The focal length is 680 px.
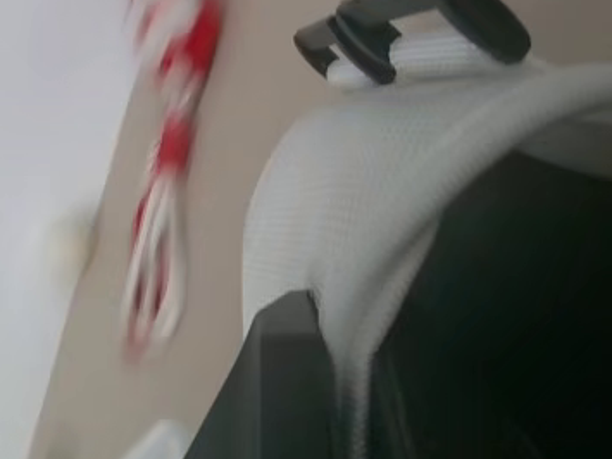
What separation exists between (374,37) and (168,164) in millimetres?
248

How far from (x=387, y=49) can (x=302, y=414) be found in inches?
3.60

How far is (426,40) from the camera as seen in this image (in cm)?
12.3

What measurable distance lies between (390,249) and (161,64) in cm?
32.9

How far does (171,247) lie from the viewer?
0.352 m

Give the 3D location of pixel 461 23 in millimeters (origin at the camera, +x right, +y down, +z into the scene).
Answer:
(23, -30, 103)

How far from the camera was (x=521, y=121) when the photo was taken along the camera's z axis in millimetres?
77

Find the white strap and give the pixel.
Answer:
[409,161]

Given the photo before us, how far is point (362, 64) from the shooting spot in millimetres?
139

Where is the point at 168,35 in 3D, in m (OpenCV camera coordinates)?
(-0.076, -0.106, 0.377)

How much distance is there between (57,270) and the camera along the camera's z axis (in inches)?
20.78

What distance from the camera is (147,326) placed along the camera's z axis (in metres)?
0.365

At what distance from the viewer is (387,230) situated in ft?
0.244

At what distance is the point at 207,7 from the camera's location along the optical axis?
38.1 cm

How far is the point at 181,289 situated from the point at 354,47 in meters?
0.217
